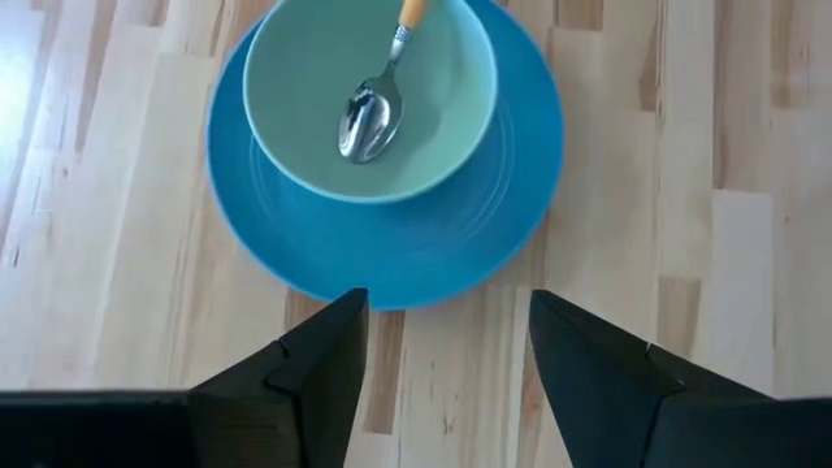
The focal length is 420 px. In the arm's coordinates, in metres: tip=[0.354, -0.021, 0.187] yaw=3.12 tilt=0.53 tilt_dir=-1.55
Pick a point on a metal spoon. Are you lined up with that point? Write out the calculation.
Metal spoon: pixel (371, 117)
Where the gripper would land: (442, 313)
Error right in the picture: about -0.047 m
Error up in the picture: about 0.128 m
Picture right, in the arm's axes = (cos(yaw), sin(yaw)) = (cos(3.12), sin(3.12)) = (-1.000, 0.022)
Picture up, in the arm's axes = (-sin(yaw), cos(yaw)) = (-0.022, -1.000)
Move = error right * picture right + error up * picture up = -0.047 * (-1.000, 0.022) + 0.128 * (-0.022, -1.000) = (0.044, -0.129) m
Goal = tip + move = (0.354, -0.021) + (0.044, -0.129) = (0.398, -0.150) m
Distance to move = sqrt(0.044^2 + (-0.129)^2) = 0.136 m
Lined up (within 0.02 m)? 0.136 >= 0.02, so no
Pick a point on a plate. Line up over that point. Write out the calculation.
Plate: pixel (414, 248)
Where the gripper would land: (442, 313)
Error right in the picture: about -0.020 m
Error up in the picture: about 0.046 m
Picture right, in the arm's axes = (cos(yaw), sin(yaw)) = (cos(3.12), sin(3.12)) = (-1.000, 0.022)
Picture up, in the arm's axes = (-sin(yaw), cos(yaw)) = (-0.022, -1.000)
Move = error right * picture right + error up * picture up = -0.020 * (-1.000, 0.022) + 0.046 * (-0.022, -1.000) = (0.019, -0.046) m
Goal = tip + move = (0.354, -0.021) + (0.019, -0.046) = (0.373, -0.067) m
Distance to move = sqrt(0.019^2 + (-0.046)^2) = 0.050 m
Lined up before moving (within 0.02 m)? 0.050 >= 0.02, so no
